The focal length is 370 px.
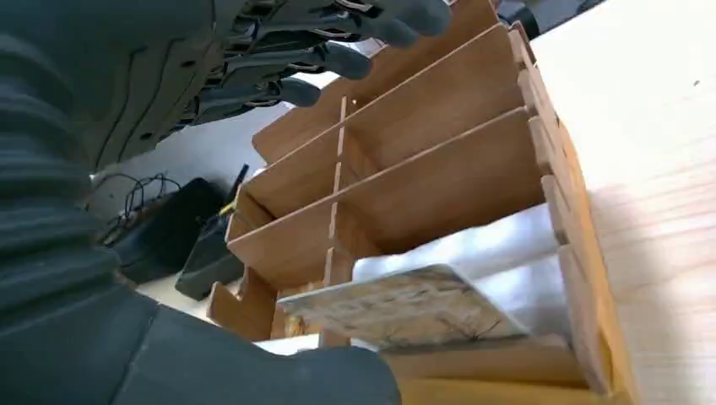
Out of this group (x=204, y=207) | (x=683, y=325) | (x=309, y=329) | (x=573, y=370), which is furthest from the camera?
(x=204, y=207)

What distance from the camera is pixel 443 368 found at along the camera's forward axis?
11.6 centimetres

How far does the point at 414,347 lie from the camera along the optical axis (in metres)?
0.117

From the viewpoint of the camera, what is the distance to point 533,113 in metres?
0.132

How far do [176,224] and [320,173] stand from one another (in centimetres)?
49.5

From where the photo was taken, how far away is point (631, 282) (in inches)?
6.44

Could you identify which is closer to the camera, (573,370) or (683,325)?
(573,370)

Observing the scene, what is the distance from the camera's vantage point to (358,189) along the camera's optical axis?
0.565 ft

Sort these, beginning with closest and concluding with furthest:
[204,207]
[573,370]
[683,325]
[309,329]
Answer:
[573,370], [683,325], [309,329], [204,207]

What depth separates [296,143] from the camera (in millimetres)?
249

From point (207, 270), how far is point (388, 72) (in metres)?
0.325

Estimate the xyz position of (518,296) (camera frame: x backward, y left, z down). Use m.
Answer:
(-0.121, -0.054, 0.030)

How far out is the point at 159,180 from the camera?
0.712 metres

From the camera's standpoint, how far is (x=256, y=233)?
210mm

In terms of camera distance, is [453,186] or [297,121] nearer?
[453,186]

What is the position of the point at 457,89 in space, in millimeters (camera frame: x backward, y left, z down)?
(-177, -49, -56)

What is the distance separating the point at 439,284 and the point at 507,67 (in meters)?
0.123

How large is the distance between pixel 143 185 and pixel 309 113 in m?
0.621

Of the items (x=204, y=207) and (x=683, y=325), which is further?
(x=204, y=207)

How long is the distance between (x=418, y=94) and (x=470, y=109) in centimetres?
2.7

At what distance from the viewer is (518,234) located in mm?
129

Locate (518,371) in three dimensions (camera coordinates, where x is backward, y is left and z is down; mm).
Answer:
(-106, -48, 49)

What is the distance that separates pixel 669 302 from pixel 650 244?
0.034 meters
